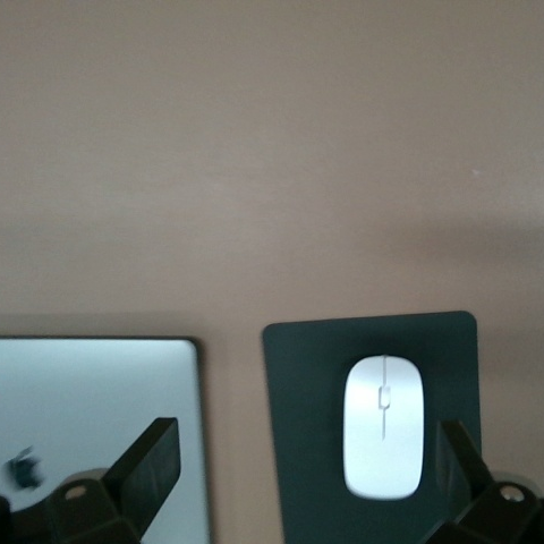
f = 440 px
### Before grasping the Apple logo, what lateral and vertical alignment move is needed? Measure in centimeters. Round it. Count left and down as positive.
(+25, +12)

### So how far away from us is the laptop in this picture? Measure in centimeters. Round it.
35

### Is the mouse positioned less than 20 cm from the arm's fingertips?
Yes.

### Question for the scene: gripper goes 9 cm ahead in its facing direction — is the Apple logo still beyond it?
Yes.

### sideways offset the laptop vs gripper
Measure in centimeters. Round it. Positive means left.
+21

